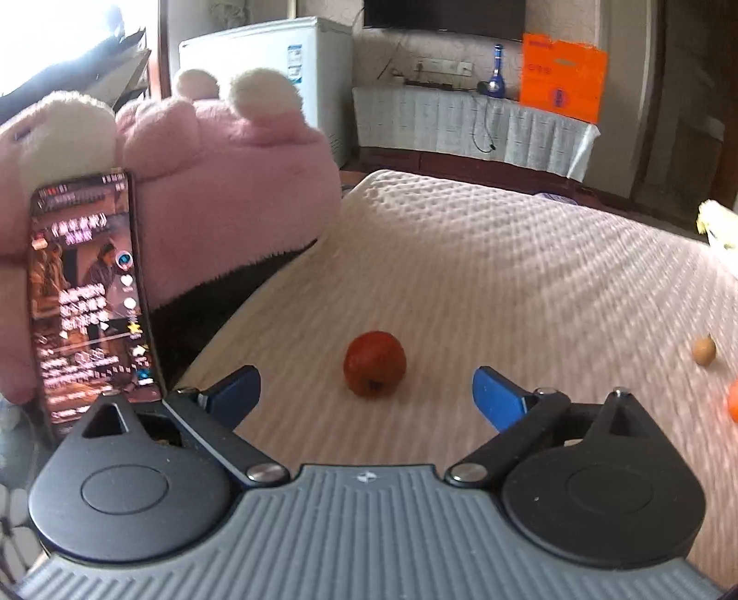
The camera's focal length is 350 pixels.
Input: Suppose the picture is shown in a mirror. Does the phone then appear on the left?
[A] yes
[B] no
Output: [B]
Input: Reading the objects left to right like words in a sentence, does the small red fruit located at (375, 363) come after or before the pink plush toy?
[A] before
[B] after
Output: [B]
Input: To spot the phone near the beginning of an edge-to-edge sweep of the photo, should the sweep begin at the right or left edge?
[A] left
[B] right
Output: [A]
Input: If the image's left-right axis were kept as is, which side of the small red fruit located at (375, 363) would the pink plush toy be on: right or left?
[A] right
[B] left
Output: [B]
